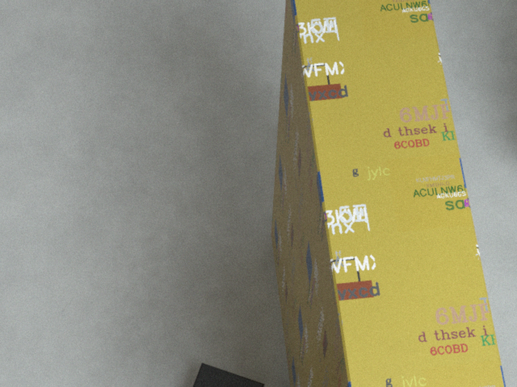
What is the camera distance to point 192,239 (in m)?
0.758

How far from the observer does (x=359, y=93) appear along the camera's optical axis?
1.589 feet

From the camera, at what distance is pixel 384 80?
48.7 centimetres

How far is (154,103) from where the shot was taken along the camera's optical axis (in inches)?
31.33

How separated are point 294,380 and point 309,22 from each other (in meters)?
0.251

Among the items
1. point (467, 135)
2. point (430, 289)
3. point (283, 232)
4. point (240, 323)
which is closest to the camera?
point (430, 289)

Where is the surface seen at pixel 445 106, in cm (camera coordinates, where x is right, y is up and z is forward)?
(7.0, 3.3, 48.3)

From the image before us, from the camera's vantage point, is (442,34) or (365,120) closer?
(365,120)

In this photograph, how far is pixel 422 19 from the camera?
498 millimetres

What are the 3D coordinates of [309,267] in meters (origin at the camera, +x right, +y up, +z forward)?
(0.022, -0.031, 0.538)

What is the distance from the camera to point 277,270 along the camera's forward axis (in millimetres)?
735

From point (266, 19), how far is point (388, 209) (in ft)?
1.242

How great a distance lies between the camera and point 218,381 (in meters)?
0.686

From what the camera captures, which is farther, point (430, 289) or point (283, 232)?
point (283, 232)

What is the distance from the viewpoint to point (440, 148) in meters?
0.475

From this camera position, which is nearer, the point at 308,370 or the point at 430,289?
the point at 430,289

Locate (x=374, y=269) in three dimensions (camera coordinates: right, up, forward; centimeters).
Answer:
(4.1, -2.7, 45.5)

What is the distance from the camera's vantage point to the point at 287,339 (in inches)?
27.99

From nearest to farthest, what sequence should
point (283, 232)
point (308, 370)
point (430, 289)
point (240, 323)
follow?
point (430, 289) < point (308, 370) < point (283, 232) < point (240, 323)

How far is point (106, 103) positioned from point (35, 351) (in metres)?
0.164

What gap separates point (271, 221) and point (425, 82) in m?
0.289

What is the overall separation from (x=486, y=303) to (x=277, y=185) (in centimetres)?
23.8

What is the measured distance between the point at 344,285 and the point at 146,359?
0.975 feet
